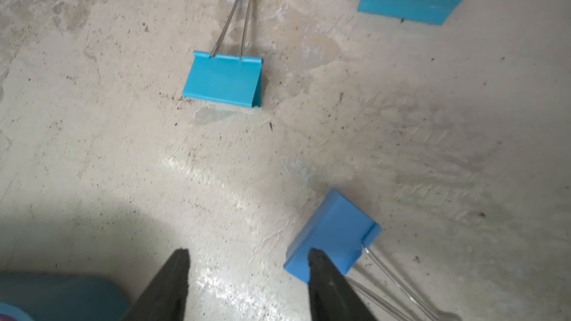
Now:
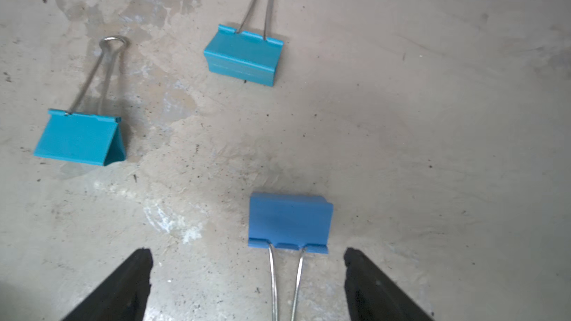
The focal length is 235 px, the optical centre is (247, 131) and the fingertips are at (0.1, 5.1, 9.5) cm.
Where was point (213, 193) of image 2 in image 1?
[361, 146]
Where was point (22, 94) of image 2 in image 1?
[159, 42]
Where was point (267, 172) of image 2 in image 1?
[431, 127]
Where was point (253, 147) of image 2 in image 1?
[412, 97]
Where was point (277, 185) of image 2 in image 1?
[445, 142]
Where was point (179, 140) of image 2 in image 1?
[319, 88]
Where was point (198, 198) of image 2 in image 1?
[342, 151]
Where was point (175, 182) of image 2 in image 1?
[315, 132]
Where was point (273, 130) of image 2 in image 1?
[440, 77]
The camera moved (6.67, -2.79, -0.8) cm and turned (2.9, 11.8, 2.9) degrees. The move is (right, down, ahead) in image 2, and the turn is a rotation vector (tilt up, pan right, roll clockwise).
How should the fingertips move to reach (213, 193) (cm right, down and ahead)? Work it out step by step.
In image 1: (361, 146)
Lens distortion: small
With the camera's turn undone = (361, 146) rotated by (-2.9, -11.8, -2.9) degrees = (307, 152)
Parallax in x = 307 - 213 = 94 px
Pixels from centre = 307 - 247 = 60 px
Depth = (focal length · move right - pixels from centre · move ahead) / parallax = (235 · 6.67 - 60 · (-0.8)) / 94 = (1567.45 - (-48)) / 94 = 1615.45 / 94 = 17.2 cm
Right of the camera ≈ -2.5 cm
Down from the camera ≈ 4.2 cm
From the fingertips = (right, down, depth) - fingertips = (-2.5, 4.2, 17.2) - (0.1, 5.1, 9.5) = (-2.6, -0.9, 7.7) cm
Between the fingers? no
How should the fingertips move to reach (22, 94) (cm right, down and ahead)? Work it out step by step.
In image 1: (159, 42)
Lens distortion: small
With the camera's turn undone = (159, 42) rotated by (-2.9, -11.8, -2.9) degrees = (96, 53)
Parallax in x = 96 - 22 = 74 px
Pixels from centre = 96 - 247 = -151 px
Depth = (focal length · move right - pixels from centre · move ahead) / parallax = (235 · 6.67 - (-151) · (-0.8)) / 74 = (1567.45 - 120.8) / 74 = 1446.65 / 74 = 19.5 cm
Right of the camera ≈ -18.8 cm
Down from the camera ≈ -2.9 cm
From the fingertips = (right, down, depth) - fingertips = (-18.8, -2.9, 19.5) - (0.1, 5.1, 9.5) = (-18.9, -8.0, 10.0) cm
Between the fingers? no
